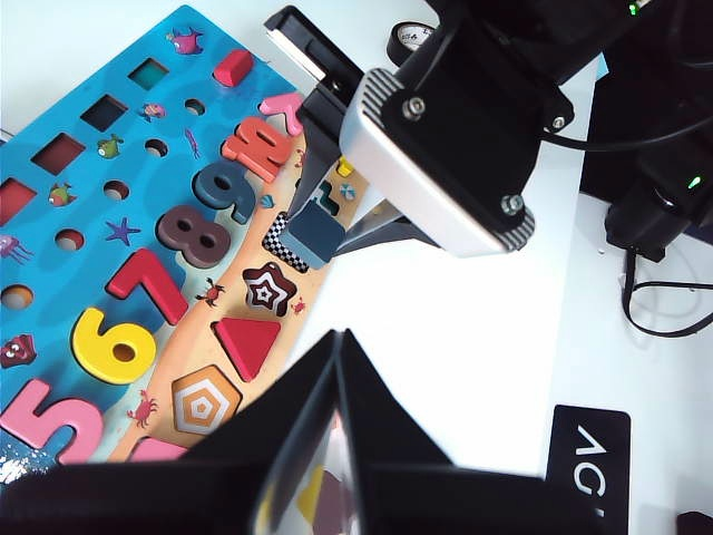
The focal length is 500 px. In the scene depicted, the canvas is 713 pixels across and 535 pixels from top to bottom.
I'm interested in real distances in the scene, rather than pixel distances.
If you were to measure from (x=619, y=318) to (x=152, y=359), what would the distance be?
337 mm

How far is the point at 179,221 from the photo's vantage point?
0.264 metres

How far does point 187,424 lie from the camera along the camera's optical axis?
0.230 m

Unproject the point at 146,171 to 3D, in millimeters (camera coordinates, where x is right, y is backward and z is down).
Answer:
(-116, -269, -52)

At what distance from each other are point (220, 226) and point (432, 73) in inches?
5.94

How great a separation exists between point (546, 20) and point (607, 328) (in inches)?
10.71

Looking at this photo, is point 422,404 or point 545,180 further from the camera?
point 545,180

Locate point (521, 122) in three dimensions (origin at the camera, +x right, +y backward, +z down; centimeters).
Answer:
(5.8, -18.9, -5.5)

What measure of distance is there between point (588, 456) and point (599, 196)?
0.829 ft

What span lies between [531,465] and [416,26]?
1.149 ft

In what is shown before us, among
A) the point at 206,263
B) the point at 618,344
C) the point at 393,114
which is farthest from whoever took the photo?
the point at 618,344

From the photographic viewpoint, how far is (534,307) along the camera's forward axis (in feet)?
1.154

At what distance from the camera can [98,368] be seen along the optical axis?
0.214m

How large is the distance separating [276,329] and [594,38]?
19.4 centimetres

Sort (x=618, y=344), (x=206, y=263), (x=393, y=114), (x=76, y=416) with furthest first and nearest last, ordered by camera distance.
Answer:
(x=618, y=344) > (x=206, y=263) > (x=76, y=416) > (x=393, y=114)

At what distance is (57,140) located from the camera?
253 millimetres

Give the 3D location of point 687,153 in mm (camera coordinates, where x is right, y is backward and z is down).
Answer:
(238, -375, -85)

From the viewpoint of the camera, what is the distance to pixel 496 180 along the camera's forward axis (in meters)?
0.170

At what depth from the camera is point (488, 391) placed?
30.7cm

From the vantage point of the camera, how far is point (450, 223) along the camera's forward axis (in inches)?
6.55

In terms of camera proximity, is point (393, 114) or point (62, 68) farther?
point (62, 68)

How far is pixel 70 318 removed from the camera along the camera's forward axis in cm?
22.2
